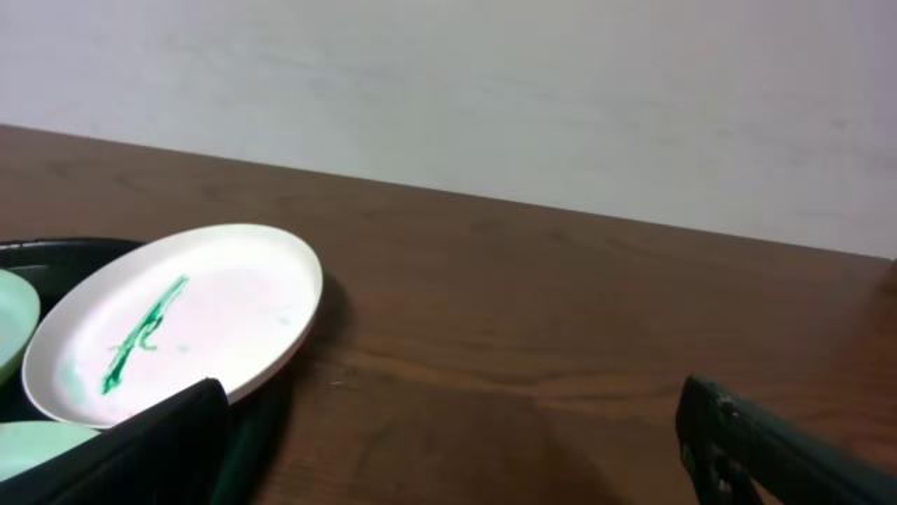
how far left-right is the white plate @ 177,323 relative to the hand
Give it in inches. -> For the white plate @ 177,323: 7.4 inches left.
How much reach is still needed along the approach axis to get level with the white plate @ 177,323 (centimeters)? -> 19.2 centimeters in the pointing direction.
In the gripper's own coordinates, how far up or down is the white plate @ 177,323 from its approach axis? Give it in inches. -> You'd move 4.2 inches down.
